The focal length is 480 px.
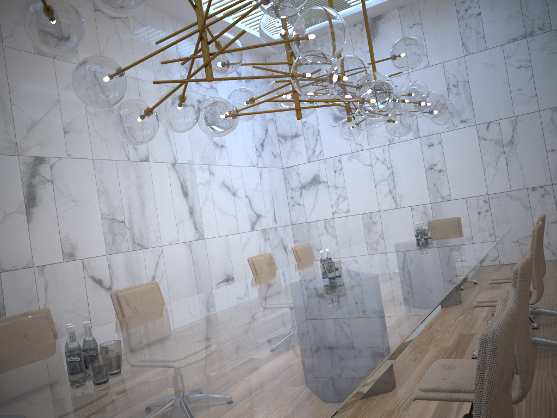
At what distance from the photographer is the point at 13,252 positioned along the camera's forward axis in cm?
516

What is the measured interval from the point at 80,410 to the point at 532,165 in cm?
840

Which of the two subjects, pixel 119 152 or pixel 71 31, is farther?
pixel 119 152

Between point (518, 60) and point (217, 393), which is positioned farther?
point (518, 60)

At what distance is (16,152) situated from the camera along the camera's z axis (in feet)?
17.6

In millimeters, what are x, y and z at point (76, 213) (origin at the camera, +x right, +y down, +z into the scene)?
(-2468, 50, 5907)

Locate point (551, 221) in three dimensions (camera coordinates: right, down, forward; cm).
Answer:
(456, 20, 805)

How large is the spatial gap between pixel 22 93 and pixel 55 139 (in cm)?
62

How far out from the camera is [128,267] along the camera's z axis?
6.46 meters

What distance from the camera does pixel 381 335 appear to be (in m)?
1.76

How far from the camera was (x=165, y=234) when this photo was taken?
7160 mm

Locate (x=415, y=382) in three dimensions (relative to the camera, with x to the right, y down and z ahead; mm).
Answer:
(1002, 1268, 3520)

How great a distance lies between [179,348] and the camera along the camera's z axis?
2075 millimetres

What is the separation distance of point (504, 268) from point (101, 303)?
20.6 feet

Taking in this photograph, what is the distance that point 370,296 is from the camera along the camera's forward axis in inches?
103

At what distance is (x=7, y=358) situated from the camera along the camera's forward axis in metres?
2.45

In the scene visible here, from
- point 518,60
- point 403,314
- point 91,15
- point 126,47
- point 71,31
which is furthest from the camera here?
point 518,60

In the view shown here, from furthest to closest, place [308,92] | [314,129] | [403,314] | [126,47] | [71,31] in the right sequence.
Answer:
1. [314,129]
2. [126,47]
3. [308,92]
4. [71,31]
5. [403,314]

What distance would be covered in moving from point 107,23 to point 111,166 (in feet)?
6.83

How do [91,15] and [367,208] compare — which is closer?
[91,15]

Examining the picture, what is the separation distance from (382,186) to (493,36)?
3.24m

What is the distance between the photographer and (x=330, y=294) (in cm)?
287

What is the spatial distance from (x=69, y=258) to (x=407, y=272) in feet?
13.6
